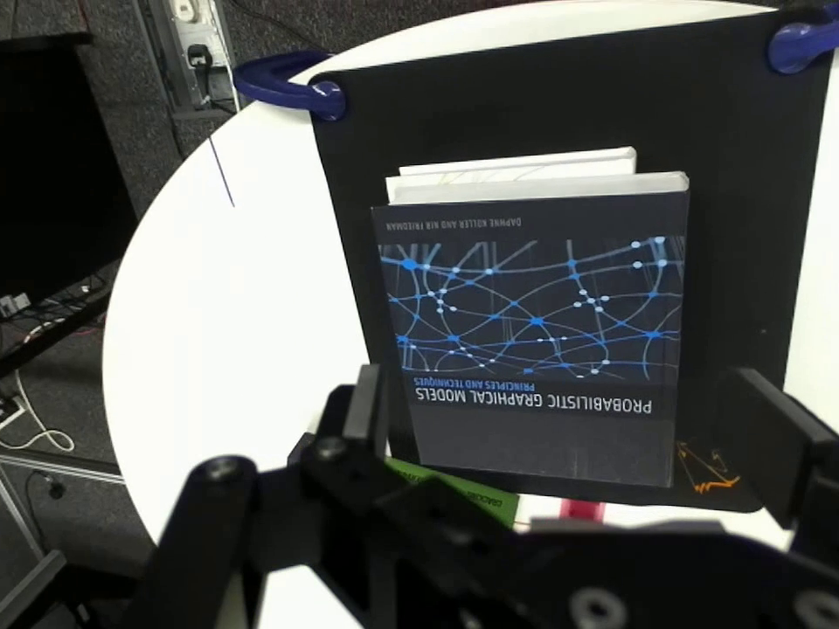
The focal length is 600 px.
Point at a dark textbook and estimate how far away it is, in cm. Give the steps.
Position in the image: (534, 282)
Edges: (395, 345), (680, 329)
Apparent size = √((680 − 395)² + (345 − 329)²) = 285 px
Physical size ≈ 20.9 cm
Depth = focal length × physical size / apparent size = 600 × 20.9 / 285 = 44.0 cm
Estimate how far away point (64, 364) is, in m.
1.911
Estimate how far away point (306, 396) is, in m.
0.657
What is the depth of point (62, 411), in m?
2.033
